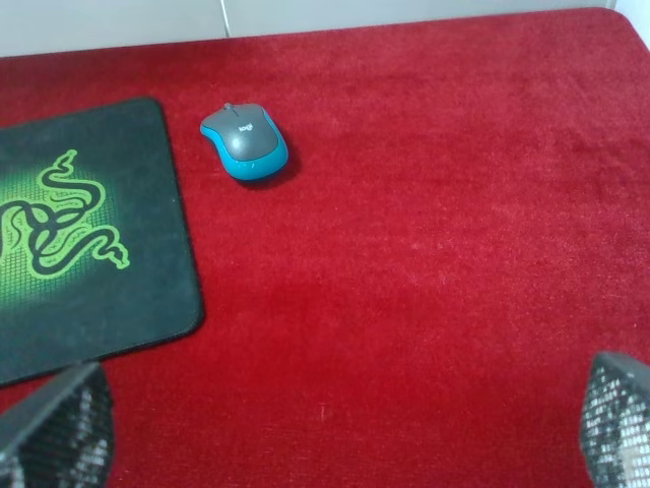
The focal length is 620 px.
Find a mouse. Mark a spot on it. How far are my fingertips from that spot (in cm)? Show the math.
Where the fingertips would meet: pixel (339, 398), depth: about 12.0 cm
Mouse: pixel (244, 140), depth: about 45.2 cm
Forward = object depth - fingertip depth = 45.2 - 12.0 = 33.2 cm
Right of the fingertips: about -6.3 cm
Down from the fingertips: about -10.6 cm
Straight-line distance = sqrt(forward^2 + right^2 + down^2) = sqrt(33.2^2 + (-6.3)^2 + (-10.6)^2) = 35.4 cm
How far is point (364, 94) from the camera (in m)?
0.531
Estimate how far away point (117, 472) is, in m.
0.345
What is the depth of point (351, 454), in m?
0.340
